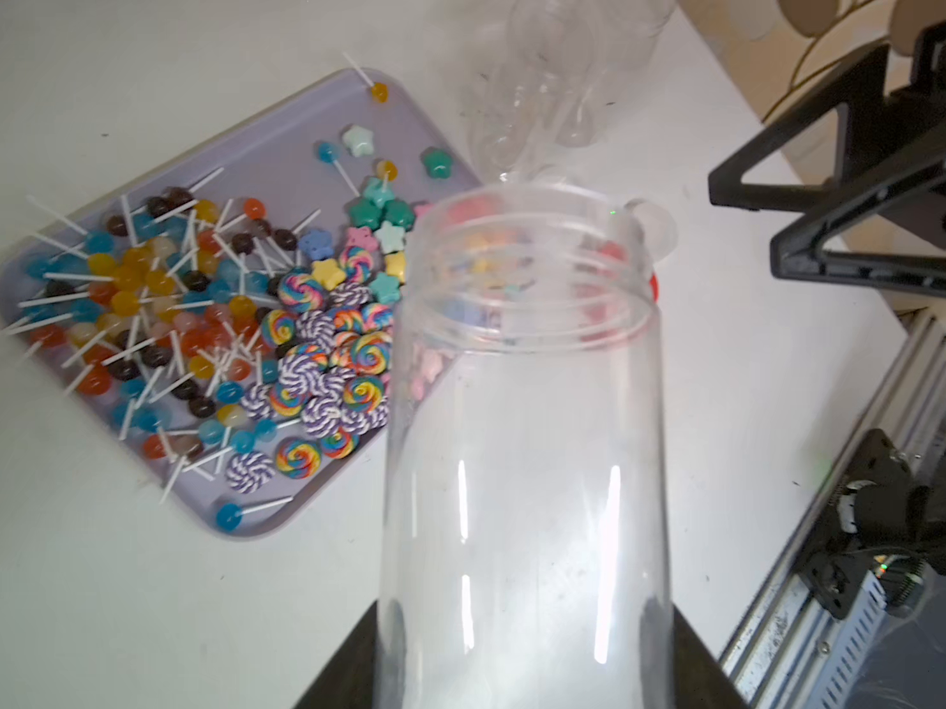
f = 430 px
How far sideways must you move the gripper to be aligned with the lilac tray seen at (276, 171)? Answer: left 0.186 m
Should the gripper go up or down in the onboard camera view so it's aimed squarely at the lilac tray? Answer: up
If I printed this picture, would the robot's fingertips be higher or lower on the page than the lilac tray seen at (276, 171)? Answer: lower
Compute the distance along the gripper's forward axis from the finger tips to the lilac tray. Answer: approximately 0.293 m
